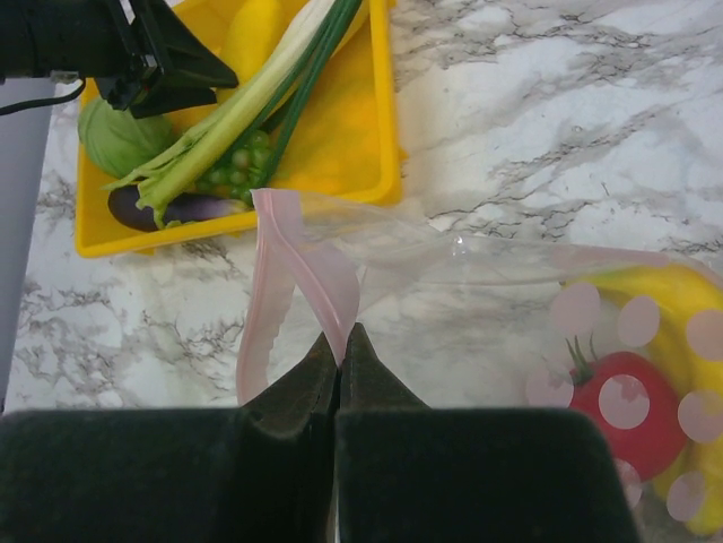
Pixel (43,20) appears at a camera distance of 30 centimetres.
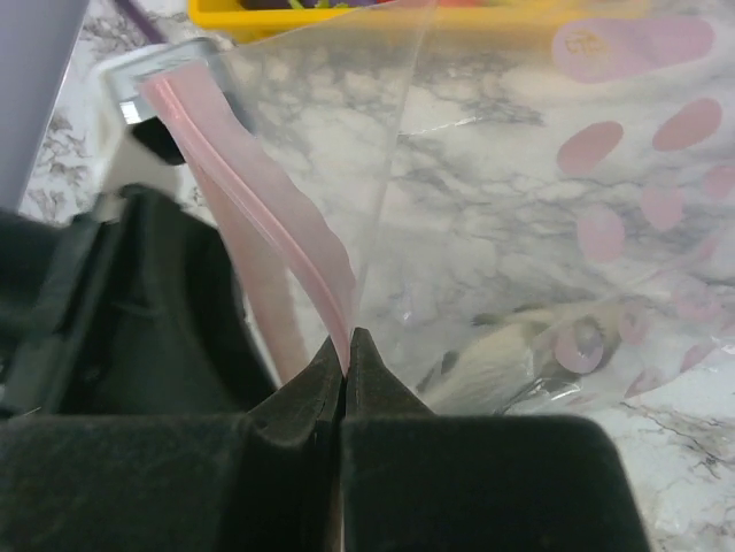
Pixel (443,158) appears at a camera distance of 38 centimetres.
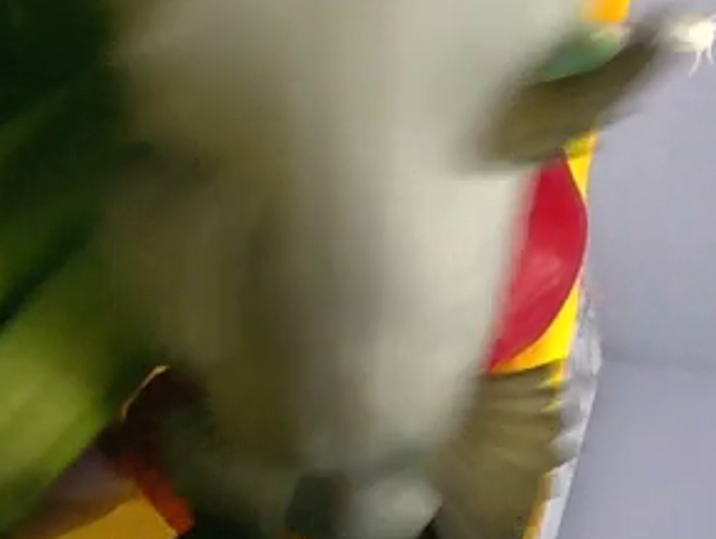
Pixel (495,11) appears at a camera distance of 7 centimetres.
